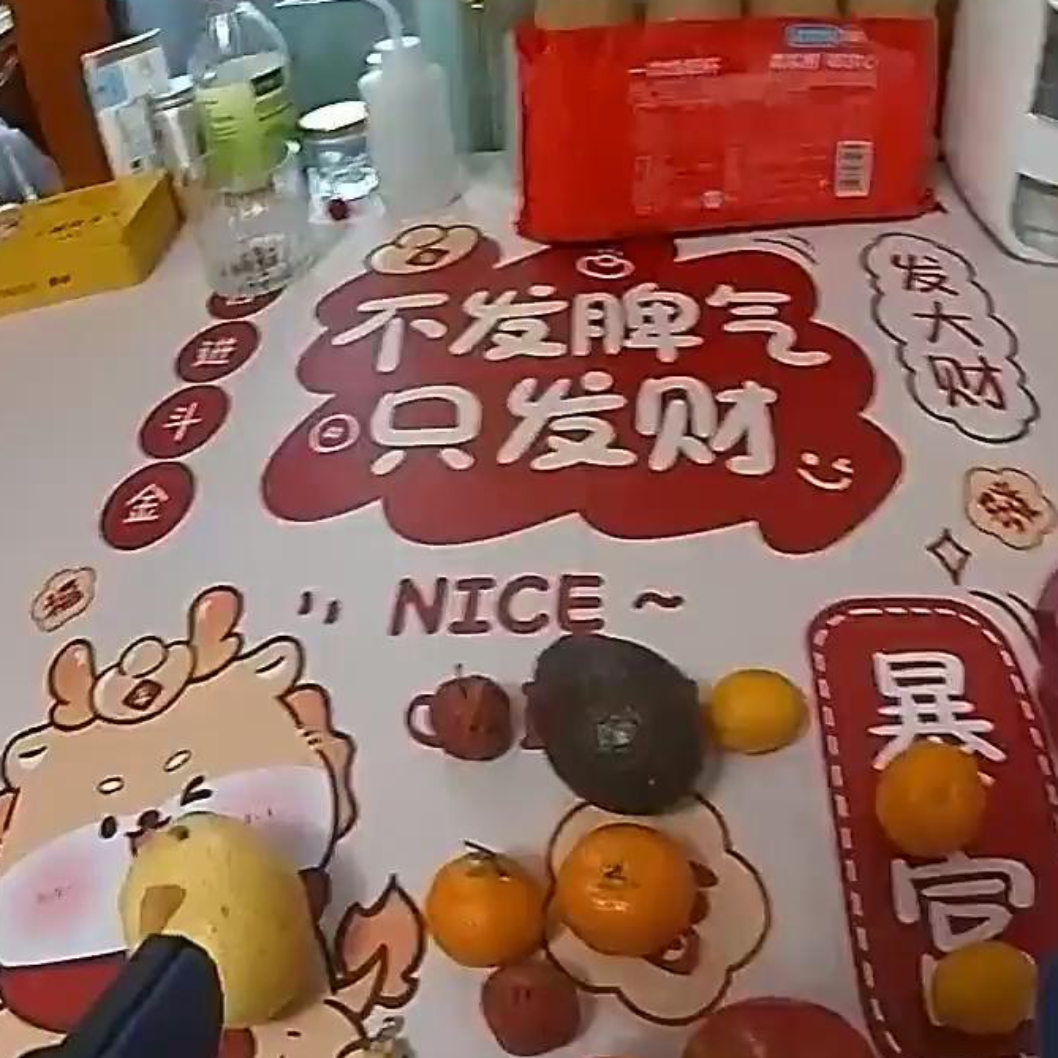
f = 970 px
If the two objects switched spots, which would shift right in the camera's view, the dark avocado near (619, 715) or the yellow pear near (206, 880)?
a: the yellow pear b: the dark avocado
a: the yellow pear
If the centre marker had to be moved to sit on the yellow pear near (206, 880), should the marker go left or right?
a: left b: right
a: left
